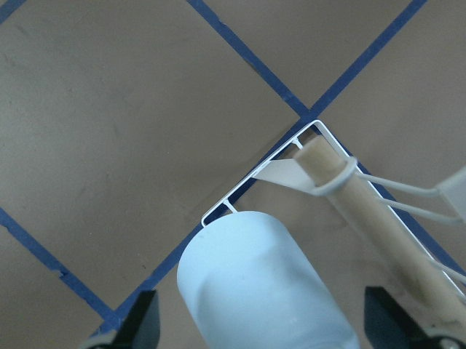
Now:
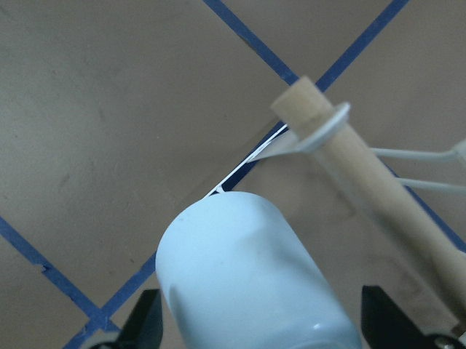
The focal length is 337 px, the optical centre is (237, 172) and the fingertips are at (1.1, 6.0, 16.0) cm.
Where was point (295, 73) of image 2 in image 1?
[295, 95]
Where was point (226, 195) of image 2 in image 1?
[241, 216]
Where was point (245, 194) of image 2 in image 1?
[257, 214]
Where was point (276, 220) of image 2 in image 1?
[285, 238]
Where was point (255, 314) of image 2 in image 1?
[274, 322]
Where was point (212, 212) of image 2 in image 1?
[229, 231]
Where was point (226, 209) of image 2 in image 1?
[242, 228]
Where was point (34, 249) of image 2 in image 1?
[52, 256]
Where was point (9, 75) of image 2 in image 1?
[27, 92]
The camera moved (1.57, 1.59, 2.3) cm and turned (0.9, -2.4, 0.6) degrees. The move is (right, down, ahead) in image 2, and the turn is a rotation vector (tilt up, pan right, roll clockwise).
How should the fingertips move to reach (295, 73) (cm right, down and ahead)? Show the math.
Match in image 1: (295, 95)
Lens distortion: small
Corrected for the turn = (295, 95) rotated by (-0.9, 2.4, -0.6) degrees = (309, 99)
Disparity in y = 99 - 73 = 26 px
Pixels from centre = 99 - 172 = -73 px
Depth = (focal length * move down - pixels from centre * move ahead) / disparity = (337 * 1.59 - (-73) * 2.3) / 26 = (535.83 - (-167.9)) / 26 = 703.73 / 26 = 27.1 cm
Right of the camera = (x - centre x) * depth / focal length = (295 - 237) * 27.1 / 337 = 4.7 cm
Down from the camera = (y - centre y) * depth / focal length = (73 - 172) * 27.1 / 337 = -8.0 cm
Offset = (right, down, depth) - fingertips = (4.7, -8.0, 27.1) - (1.1, 6.0, 16.0) = (3.6, -14.0, 11.1) cm
Is that point where the fingertips would close? no
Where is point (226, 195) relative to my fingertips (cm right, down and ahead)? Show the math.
Match in image 1: (241, 216)
Lens distortion: small
Corrected for the turn = (241, 216) rotated by (-0.9, 2.4, -0.6) degrees = (256, 221)
Disparity in x = 256 - 226 = 30 px
Pixels from centre = 256 - 237 = 19 px
Depth = (focal length * move right - pixels from centre * move ahead) / disparity = (337 * 1.57 - 19 * 2.3) / 30 = (529.09 - 43.7) / 30 = 485.39 / 30 = 16.2 cm
Right of the camera = (x - centre x) * depth / focal length = (226 - 237) * 16.2 / 337 = -0.5 cm
Down from the camera = (y - centre y) * depth / focal length = (195 - 172) * 16.2 / 337 = 1.1 cm
Offset = (right, down, depth) - fingertips = (-0.5, 1.1, 16.2) - (1.1, 6.0, 16.0) = (-1.6, -4.9, 0.2) cm
Is that point where the fingertips would close? no
